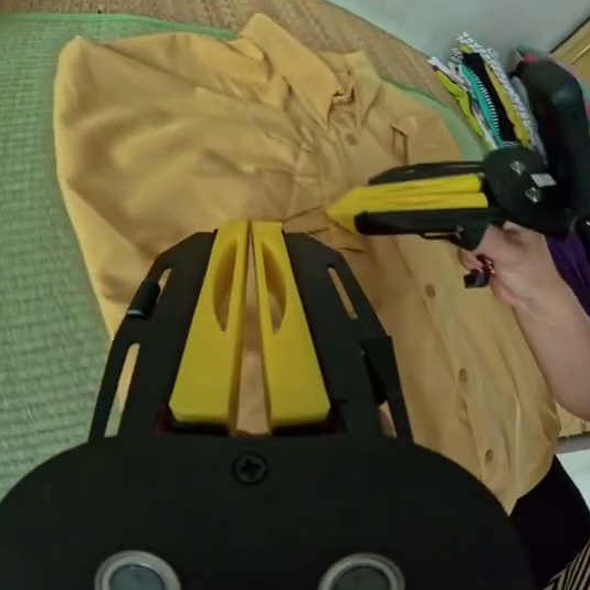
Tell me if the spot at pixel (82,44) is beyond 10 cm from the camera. yep
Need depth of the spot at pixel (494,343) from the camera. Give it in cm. 42.7 cm
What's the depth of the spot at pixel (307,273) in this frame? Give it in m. 0.100 m
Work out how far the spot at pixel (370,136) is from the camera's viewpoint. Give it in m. 0.383 m
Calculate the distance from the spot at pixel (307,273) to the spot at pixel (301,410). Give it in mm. 45 mm
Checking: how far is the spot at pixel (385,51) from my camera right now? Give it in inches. 22.9 in
